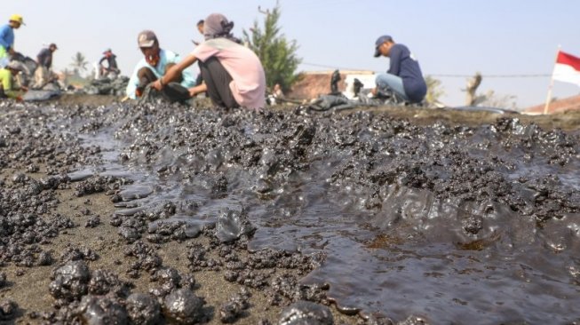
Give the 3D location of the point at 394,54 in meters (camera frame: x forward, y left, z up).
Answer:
(7.49, -1.68, 1.73)

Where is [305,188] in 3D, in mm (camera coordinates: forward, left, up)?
(3072, -105, -172)

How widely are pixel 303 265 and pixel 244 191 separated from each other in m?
1.15

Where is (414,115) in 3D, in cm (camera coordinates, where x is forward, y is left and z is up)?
(692, -184, 69)

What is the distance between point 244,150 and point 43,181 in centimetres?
143

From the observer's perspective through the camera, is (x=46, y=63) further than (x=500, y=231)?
Yes

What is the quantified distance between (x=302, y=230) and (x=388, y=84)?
576 centimetres

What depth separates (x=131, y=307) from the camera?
1600 millimetres

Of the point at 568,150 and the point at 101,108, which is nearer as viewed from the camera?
the point at 568,150

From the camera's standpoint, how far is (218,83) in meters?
6.12

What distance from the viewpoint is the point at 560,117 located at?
6.28 m

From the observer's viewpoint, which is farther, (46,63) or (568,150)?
(46,63)

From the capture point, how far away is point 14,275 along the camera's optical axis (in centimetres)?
196

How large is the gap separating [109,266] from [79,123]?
14.5ft

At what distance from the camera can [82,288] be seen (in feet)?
5.76

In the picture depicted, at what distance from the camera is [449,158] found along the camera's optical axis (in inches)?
134

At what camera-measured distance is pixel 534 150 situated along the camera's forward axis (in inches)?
155

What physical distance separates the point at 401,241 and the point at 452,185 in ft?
2.29

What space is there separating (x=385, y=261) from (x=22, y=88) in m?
11.6

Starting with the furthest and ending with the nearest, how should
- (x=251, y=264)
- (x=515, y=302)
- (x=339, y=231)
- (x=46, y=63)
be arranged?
(x=46, y=63) → (x=339, y=231) → (x=251, y=264) → (x=515, y=302)

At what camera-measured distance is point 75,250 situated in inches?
84.9

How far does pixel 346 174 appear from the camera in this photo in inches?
124

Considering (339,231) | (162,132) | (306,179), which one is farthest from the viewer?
(162,132)
